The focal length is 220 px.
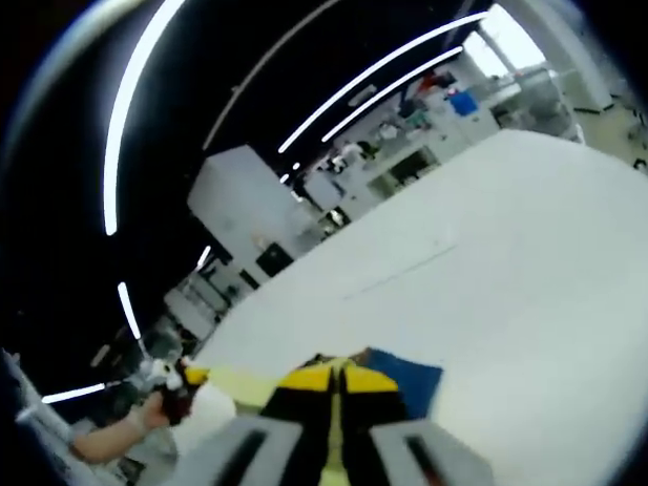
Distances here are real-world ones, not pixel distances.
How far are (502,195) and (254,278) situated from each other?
10.979 feet

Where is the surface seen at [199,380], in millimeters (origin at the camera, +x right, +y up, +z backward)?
(-243, -254, -308)

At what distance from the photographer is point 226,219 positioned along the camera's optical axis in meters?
3.014

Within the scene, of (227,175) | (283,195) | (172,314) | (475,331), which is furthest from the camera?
(172,314)

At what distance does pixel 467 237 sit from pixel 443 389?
0.283 metres

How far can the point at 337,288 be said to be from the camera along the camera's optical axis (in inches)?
23.39

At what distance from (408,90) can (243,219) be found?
5604mm

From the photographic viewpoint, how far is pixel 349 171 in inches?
94.76

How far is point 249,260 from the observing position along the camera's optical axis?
10.379 feet

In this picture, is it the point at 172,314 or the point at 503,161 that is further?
the point at 172,314

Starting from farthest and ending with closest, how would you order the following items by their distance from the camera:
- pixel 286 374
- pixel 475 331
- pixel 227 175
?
pixel 227 175 → pixel 286 374 → pixel 475 331

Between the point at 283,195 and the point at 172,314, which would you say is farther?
the point at 172,314

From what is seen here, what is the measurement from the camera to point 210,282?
5.319m

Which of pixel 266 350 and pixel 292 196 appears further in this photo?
pixel 292 196

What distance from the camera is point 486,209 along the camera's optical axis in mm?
362

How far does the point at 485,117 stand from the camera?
4.803ft

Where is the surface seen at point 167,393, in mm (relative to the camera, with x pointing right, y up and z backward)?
(-327, -293, -283)

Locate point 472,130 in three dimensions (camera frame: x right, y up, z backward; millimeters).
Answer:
(1420, 1149, -1594)

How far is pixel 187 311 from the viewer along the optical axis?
4.791 m

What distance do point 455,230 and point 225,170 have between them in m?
3.095

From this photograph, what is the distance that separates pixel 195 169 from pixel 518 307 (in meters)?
3.700

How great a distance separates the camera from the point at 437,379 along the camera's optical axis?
181 millimetres

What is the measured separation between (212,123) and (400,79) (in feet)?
16.364
